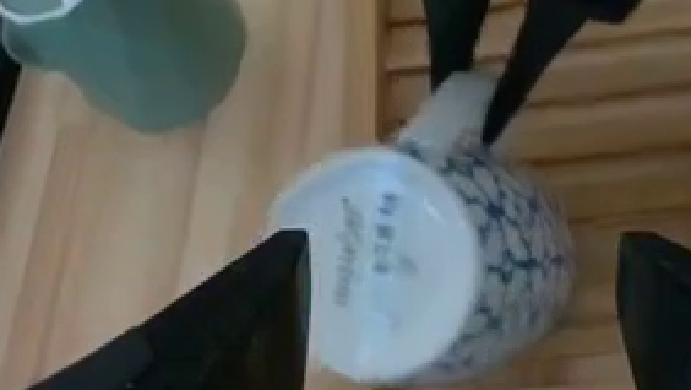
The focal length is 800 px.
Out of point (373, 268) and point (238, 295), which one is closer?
point (238, 295)

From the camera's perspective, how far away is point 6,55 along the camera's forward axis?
46.3 cm

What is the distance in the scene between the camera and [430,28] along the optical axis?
0.276 m

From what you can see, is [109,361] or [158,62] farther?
[158,62]

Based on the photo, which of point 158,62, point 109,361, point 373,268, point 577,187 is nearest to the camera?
point 109,361

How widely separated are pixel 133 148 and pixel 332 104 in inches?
4.32

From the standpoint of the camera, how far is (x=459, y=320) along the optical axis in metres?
0.229

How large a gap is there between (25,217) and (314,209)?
238 millimetres

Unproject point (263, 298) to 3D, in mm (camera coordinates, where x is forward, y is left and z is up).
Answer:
(84, 8, -11)

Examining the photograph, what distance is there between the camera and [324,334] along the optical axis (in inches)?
9.50

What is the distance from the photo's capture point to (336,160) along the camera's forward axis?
9.83 inches

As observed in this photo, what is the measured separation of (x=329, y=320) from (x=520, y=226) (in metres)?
0.067

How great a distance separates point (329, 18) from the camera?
40.9 cm

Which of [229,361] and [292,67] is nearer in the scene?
[229,361]

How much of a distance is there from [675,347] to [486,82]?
0.201m

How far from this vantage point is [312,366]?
0.345 m

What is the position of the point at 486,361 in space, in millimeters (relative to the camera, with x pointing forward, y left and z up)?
(259, -46, -54)

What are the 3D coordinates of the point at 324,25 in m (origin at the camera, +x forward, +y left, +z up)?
(0.409, 0.010, 0.088)

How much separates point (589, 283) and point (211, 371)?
274 millimetres

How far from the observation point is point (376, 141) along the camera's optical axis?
1.166ft

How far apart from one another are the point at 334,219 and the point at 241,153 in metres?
0.160

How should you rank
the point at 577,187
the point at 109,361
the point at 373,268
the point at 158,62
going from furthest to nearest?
the point at 158,62
the point at 577,187
the point at 373,268
the point at 109,361

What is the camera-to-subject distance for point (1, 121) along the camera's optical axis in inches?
18.00
